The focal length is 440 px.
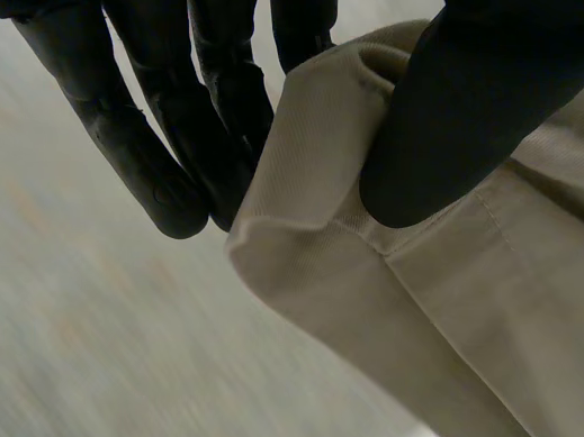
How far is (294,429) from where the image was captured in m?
0.60

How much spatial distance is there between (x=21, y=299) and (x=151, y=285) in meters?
0.17

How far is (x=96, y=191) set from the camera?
62.1cm

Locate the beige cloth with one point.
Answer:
(455, 324)

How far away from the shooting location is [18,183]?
61.0 centimetres

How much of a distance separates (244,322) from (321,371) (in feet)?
0.42

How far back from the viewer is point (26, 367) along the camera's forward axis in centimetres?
57.1

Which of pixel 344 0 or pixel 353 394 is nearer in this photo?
pixel 353 394

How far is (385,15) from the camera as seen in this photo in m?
0.72

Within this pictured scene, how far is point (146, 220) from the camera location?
622 millimetres

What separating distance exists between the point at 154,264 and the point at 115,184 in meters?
0.13

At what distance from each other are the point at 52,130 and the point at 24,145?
0.04 meters

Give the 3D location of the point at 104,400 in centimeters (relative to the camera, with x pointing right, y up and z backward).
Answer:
(-25.2, -24.5, -57.7)

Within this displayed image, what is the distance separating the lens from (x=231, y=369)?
0.60 m

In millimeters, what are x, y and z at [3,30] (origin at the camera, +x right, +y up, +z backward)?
(-419, 273, -645)

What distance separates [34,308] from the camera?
58.5 centimetres
